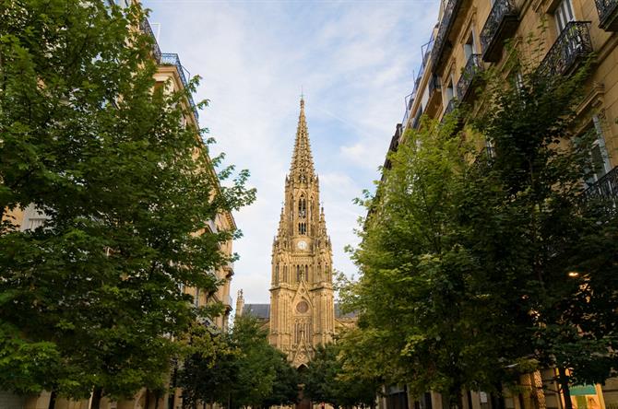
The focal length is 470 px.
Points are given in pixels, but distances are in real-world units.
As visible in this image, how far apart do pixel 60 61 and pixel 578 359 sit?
11447 mm

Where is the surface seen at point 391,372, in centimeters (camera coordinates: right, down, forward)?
(341, 696, 1955)

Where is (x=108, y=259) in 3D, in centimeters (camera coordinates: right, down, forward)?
(-401, 110, 945)

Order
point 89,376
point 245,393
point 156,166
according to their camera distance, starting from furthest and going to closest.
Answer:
point 245,393 > point 156,166 > point 89,376

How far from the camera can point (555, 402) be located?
13.4 m

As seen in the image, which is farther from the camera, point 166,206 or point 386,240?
point 386,240

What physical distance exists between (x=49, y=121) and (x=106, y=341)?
4647mm

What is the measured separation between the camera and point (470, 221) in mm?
9664

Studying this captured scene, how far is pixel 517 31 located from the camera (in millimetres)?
15281

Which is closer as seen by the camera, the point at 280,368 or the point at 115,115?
the point at 115,115

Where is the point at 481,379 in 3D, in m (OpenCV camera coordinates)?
(4.64, 4.74, 12.75)

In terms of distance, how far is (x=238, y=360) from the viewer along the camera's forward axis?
97.6 ft

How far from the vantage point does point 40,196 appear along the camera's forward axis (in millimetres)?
9188

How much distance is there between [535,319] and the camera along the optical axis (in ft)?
29.7

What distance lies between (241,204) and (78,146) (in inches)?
228

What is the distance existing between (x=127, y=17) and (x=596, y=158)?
11.2 metres

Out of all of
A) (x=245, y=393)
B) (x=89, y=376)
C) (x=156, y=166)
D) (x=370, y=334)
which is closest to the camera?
(x=89, y=376)

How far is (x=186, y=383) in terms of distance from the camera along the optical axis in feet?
86.5

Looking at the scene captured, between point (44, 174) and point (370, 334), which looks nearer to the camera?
point (44, 174)

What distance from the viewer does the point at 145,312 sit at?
11562mm

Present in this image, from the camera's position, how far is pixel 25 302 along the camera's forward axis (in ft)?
28.8

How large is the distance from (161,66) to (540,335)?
21.9 m

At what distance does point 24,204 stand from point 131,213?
2.18 meters
